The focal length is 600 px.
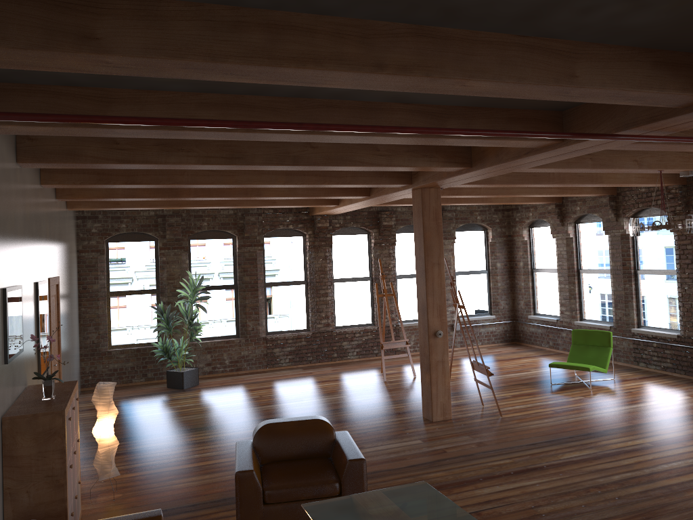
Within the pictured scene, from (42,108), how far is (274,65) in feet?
6.11

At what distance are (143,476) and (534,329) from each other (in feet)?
31.1

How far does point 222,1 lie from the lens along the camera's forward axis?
8.80 ft

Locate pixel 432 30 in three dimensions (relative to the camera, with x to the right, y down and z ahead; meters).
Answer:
(0.44, -1.04, 3.09)

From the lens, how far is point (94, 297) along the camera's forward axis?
36.0ft

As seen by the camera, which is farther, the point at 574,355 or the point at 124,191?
the point at 574,355

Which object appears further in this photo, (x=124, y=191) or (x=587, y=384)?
(x=587, y=384)

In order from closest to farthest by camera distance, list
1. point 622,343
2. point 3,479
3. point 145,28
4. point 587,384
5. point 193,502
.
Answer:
point 145,28 < point 3,479 < point 193,502 < point 587,384 < point 622,343

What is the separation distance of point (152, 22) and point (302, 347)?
10.2m

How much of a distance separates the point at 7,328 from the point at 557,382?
27.0ft

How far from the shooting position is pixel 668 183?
9.46 metres

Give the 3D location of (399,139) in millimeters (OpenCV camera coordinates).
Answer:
(417, -731, 4710)

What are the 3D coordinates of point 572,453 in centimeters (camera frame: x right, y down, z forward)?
(243, 238, 645)

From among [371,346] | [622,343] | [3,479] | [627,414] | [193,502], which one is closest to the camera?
[3,479]

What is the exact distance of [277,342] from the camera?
12.1 meters

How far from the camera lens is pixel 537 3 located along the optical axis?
9.40ft

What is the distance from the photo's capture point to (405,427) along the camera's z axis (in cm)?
766

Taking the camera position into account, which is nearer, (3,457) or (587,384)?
(3,457)

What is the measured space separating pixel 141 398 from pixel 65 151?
6.03 meters

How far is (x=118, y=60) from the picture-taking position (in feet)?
8.60

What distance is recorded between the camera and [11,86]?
147 inches

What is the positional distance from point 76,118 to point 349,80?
149 centimetres

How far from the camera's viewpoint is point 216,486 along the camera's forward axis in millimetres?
5940
